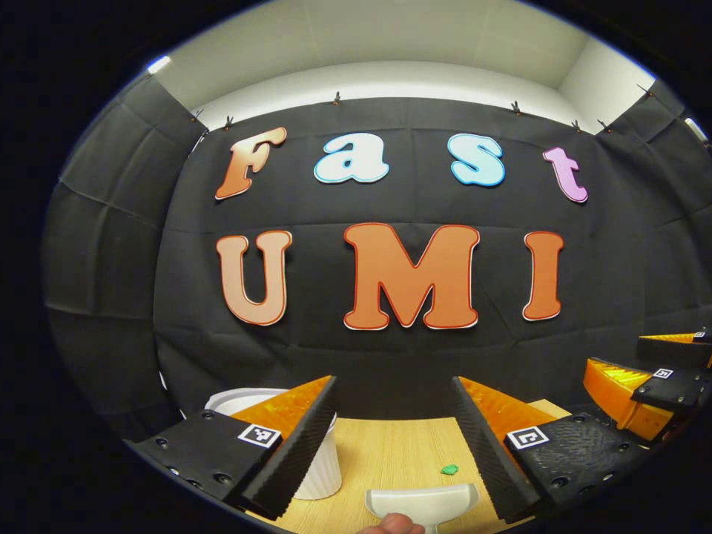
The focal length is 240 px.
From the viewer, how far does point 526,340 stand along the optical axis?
557 millimetres

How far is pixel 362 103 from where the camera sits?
0.768 metres

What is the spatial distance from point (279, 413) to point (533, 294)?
0.745 meters

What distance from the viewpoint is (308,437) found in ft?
0.252

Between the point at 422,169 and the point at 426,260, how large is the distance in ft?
1.075

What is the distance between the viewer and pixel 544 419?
55 mm

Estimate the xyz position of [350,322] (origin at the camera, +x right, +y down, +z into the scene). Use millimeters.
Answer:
(-18, 169, 618)

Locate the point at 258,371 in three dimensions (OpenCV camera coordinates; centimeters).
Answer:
(-34.9, 39.8, 69.4)

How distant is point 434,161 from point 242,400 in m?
0.875

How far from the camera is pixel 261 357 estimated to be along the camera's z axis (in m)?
0.692

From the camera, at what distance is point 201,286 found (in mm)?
749

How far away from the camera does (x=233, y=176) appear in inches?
31.44

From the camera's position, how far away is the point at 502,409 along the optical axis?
7.5 centimetres

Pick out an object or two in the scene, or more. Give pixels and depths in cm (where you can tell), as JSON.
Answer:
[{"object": "green scrap", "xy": [449, 469]}, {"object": "wooden desktop", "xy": [394, 446], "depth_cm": 44.1}, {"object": "white dustpan", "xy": [421, 503]}, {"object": "white ribbed garbage bin", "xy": [314, 467]}]

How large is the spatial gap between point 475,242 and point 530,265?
0.676ft
